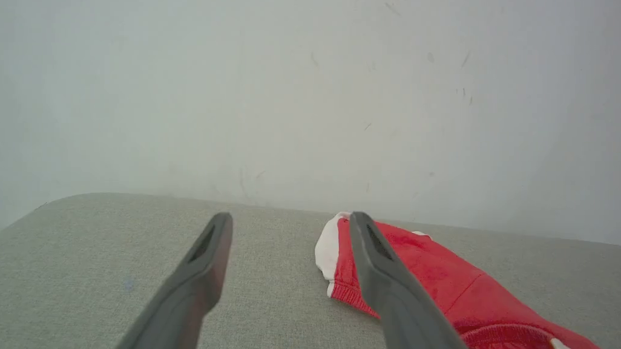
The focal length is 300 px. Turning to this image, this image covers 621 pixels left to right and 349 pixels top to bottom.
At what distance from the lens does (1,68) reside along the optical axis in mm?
528

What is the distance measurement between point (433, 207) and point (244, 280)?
1.594 ft

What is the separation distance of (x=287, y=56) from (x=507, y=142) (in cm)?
45.9

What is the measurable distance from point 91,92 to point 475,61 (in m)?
0.706

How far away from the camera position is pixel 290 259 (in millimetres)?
346

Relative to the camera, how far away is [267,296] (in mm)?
287

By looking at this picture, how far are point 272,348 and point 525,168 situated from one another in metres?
0.632

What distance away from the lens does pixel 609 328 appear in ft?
0.989

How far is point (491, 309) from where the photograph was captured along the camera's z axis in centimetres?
24.4

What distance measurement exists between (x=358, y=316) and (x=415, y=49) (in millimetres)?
457

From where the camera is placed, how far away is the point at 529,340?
219mm

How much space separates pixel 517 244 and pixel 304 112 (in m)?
0.422

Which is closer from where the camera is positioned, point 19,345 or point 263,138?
point 19,345

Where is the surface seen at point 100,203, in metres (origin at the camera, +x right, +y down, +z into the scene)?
(-0.326, 0.045, 0.443)

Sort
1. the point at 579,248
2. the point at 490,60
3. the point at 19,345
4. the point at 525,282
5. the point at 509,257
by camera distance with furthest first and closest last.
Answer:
1. the point at 490,60
2. the point at 579,248
3. the point at 509,257
4. the point at 525,282
5. the point at 19,345

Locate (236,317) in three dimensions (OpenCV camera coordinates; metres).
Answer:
(-0.068, 0.131, 0.259)

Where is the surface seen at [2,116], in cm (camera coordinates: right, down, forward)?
(-62.1, -12.0, 56.3)

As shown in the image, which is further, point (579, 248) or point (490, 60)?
point (490, 60)

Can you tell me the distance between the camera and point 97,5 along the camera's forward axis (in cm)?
49.7

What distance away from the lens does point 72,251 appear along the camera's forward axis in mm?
322

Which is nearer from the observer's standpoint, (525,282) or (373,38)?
(525,282)

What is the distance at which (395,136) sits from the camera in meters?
0.591

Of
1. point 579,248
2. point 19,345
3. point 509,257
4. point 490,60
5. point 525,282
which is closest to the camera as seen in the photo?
point 19,345
